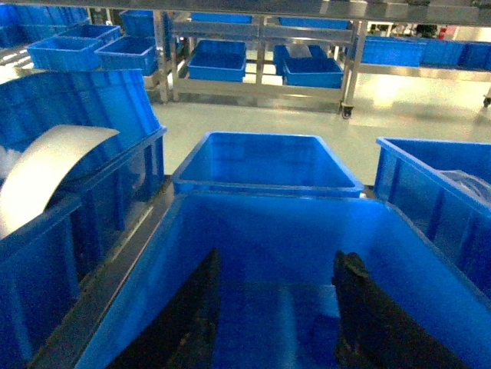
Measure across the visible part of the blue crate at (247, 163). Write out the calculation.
Physical size: about 31.8 cm
Edges: (183, 162), (345, 166)
Size in pixels = sqrt((345 - 183)^2 + (166 - 162)^2) = 162 px
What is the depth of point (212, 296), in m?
0.084
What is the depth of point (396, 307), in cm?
7.5
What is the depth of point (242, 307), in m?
0.461
